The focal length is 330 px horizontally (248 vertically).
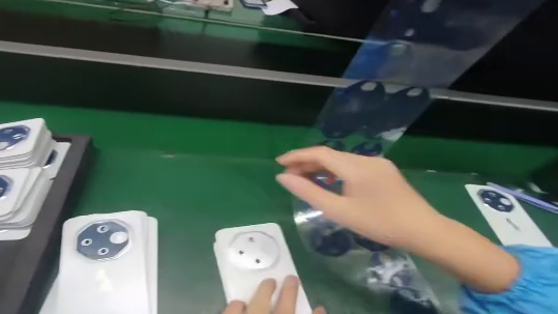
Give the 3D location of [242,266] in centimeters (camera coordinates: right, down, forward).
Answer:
(-3.9, 15.1, 34.7)

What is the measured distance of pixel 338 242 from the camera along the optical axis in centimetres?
39.9

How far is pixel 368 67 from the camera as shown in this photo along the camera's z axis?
0.32 m

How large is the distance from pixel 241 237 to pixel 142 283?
0.11m

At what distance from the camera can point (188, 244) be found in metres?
0.35

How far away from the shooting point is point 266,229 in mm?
383

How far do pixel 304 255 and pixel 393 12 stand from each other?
325 mm

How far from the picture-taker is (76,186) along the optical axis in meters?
0.36

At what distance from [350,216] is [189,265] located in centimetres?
18.1

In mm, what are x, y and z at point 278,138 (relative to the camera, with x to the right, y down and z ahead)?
(-2, -39, 537)

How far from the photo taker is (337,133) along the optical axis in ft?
1.27

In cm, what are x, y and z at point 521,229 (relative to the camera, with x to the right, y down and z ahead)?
(33.6, 13.3, 49.3)

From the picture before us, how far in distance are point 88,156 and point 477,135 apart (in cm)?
67.8

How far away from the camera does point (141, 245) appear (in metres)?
0.33

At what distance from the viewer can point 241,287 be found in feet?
1.09

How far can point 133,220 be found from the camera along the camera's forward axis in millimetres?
347
